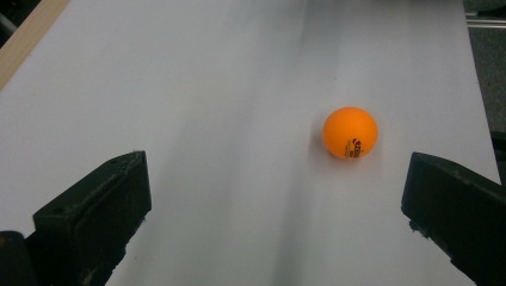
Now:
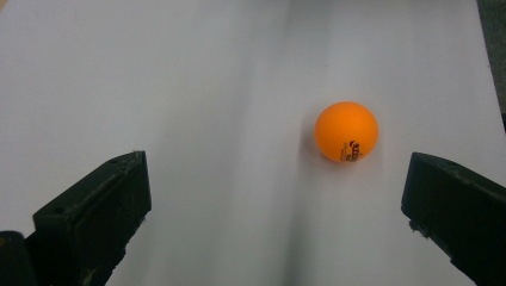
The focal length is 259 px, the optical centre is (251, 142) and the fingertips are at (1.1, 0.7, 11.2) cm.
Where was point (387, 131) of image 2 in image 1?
[387, 135]
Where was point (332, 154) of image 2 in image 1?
[337, 151]
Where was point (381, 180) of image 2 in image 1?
[380, 176]
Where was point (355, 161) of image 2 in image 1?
[357, 157]
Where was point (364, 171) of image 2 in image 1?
[366, 168]
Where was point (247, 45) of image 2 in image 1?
[265, 58]
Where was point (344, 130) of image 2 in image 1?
[348, 130]
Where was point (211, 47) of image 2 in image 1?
[232, 59]
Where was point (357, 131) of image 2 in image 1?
[359, 131]
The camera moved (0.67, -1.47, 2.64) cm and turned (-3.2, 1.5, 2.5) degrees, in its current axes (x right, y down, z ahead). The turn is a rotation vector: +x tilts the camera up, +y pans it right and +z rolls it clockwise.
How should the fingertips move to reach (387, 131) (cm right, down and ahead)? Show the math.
Same point in image 1: (387, 135)
Lens distortion: small
Without the rotation = (387, 135) rotated by (3.2, -1.5, -2.5) degrees = (378, 115)
Disparity in y = 115 − 131 = -16 px
Pixels from centre = 115 − 142 = -27 px
Depth = (focal length × move down − pixels from centre × move ahead) ÷ disparity = (259 × (-1.47) − (-27) × 2.64) ÷ (-16) = (-380.73 − (-71.28)) ÷ (-16) = -309.45 ÷ (-16) = 19.3 cm
Right of the camera = (x − centre x) × depth ÷ focal length = (387 − 251) × 19.3 ÷ 259 = 10.1 cm
Down from the camera = (y − centre y) × depth ÷ focal length = (131 − 142) × 19.3 ÷ 259 = -0.8 cm
From the fingertips = (right, down, depth) − fingertips = (10.1, -0.8, 19.3) − (1.1, 0.7, 11.2) = (9.0, -1.5, 8.1) cm
Would the fingertips close on that exact spot? no
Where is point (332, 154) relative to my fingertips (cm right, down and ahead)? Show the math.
Same point in image 1: (337, 151)
Lens distortion: small
Without the rotation = (337, 151) rotated by (3.2, -1.5, -2.5) degrees = (330, 133)
Disparity in y = 133 − 154 = -21 px
Pixels from centre = 133 − 142 = -9 px
Depth = (focal length × move down − pixels from centre × move ahead) ÷ disparity = (259 × (-1.47) − (-9) × 2.64) ÷ (-21) = (-380.73 − (-23.76)) ÷ (-21) = -356.97 ÷ (-21) = 17.0 cm
Right of the camera = (x − centre x) × depth ÷ focal length = (332 − 251) × 17.0 ÷ 259 = 5.3 cm
Down from the camera = (y − centre y) × depth ÷ focal length = (154 − 142) × 17.0 ÷ 259 = 0.8 cm
From the fingertips = (right, down, depth) − fingertips = (5.3, 0.8, 17.0) − (1.1, 0.7, 11.2) = (4.2, 0.1, 5.8) cm
Would the fingertips close on that exact spot? no
